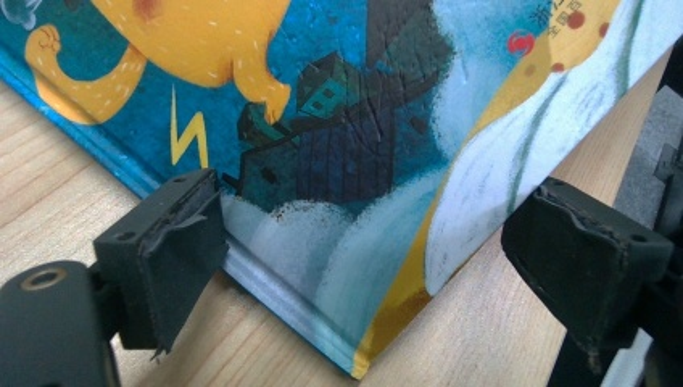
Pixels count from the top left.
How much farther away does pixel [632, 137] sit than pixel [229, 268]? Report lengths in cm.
8.0

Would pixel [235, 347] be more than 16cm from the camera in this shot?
No

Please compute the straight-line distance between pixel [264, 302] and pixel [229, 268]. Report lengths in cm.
1.3

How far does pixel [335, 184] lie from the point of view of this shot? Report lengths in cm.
8.5

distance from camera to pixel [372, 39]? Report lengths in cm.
7.6

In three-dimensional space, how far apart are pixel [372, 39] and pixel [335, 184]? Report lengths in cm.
3.4

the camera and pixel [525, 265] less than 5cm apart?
No

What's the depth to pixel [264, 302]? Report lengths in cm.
9.3

